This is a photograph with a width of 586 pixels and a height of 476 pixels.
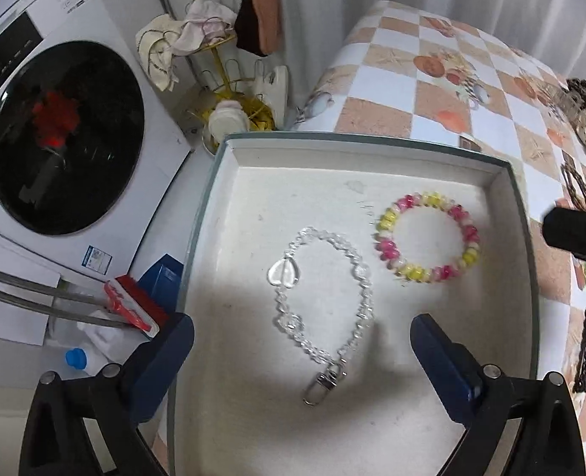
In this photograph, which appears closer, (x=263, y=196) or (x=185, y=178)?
(x=263, y=196)

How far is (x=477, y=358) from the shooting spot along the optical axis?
5.00 inches

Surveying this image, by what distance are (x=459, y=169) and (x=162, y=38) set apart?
2.431 feet

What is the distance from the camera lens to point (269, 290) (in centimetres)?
16.0

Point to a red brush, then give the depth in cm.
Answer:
(133, 302), 60.3 cm

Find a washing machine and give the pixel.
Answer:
(65,137)

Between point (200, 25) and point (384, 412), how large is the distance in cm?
78.7

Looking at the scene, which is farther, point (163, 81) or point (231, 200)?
point (163, 81)

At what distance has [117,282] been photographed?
0.654 m

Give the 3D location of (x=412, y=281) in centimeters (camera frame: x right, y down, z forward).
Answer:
(7.5, 2.7, 15.0)

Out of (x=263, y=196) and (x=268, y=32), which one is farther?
(x=268, y=32)

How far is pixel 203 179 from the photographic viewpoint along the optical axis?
3.018ft

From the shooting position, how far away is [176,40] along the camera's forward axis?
46.8 centimetres

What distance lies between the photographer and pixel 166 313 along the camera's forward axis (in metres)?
0.730

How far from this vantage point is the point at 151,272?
78.3cm

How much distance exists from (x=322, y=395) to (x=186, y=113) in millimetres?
1269

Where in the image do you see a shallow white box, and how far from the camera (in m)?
[507, 188], 0.142 m

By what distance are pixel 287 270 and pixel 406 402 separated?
0.113 meters

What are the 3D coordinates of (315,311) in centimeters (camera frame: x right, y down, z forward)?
(1.3, 4.4, 15.2)

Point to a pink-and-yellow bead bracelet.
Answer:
(427,236)

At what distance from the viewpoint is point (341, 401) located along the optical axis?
0.130 m
